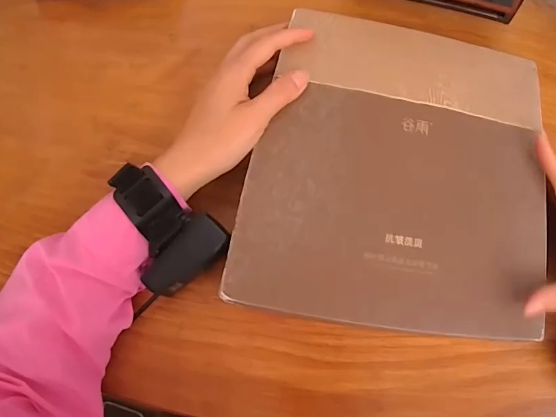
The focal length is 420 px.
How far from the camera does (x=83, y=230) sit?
269 millimetres

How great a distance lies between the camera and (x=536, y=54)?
0.377m

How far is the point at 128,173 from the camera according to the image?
279 millimetres

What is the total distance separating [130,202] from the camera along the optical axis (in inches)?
10.80

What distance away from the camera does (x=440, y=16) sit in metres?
0.400

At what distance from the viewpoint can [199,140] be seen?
0.295 metres

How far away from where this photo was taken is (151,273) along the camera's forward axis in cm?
28.6

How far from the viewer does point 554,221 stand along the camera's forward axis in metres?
0.275

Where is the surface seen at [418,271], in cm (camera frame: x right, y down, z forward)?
(9.3, 4.4, 27.2)

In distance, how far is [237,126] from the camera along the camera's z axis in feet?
0.967

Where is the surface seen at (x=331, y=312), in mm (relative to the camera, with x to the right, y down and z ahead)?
(33, 67, 266)

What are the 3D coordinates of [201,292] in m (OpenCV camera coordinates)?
(-0.060, 0.064, 0.318)
